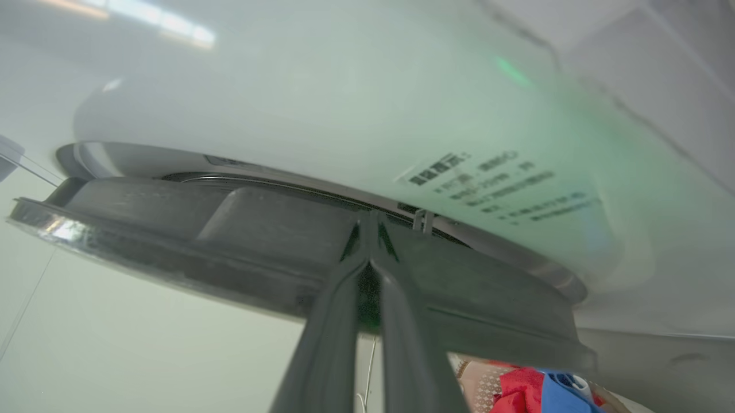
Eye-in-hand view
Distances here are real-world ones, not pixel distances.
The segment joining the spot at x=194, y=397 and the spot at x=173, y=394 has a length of 4 centimeters.
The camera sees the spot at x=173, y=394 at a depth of 47 centimeters.
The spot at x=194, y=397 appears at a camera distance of 47 centimeters.
